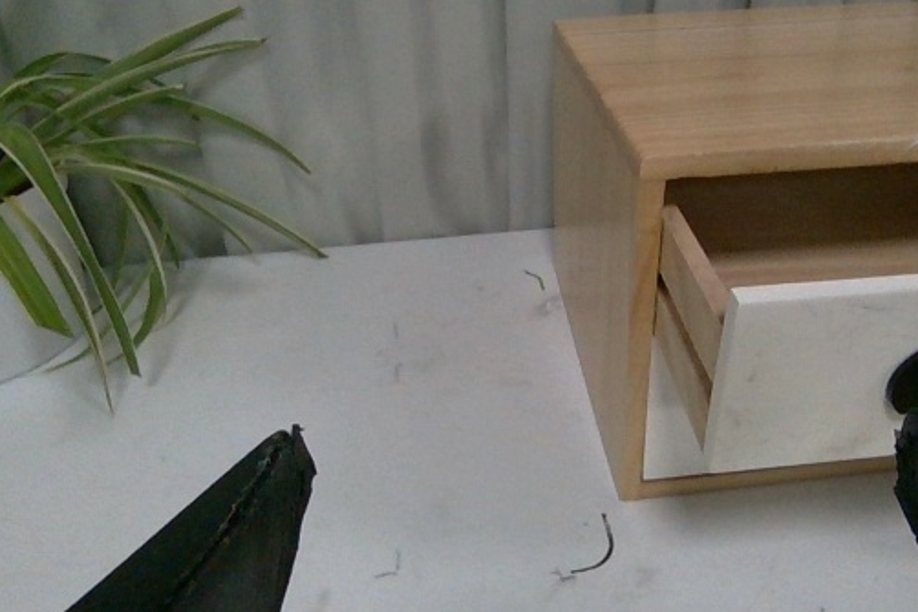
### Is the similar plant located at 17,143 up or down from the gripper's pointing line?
down

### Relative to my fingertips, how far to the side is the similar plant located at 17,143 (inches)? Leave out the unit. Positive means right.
-11.3

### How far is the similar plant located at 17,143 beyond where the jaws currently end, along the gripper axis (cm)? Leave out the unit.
30.6

